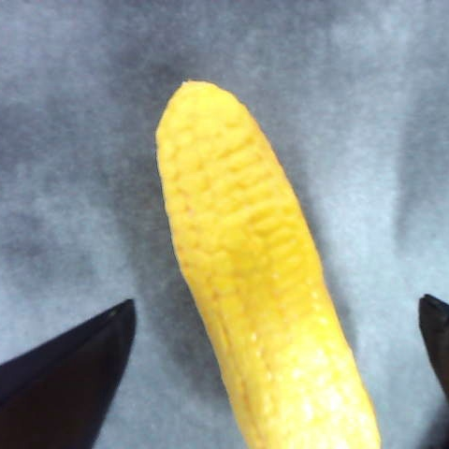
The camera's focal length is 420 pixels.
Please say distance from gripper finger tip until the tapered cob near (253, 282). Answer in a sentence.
Distance from the claw tips to the tapered cob near (253, 282) is estimated at 18mm.
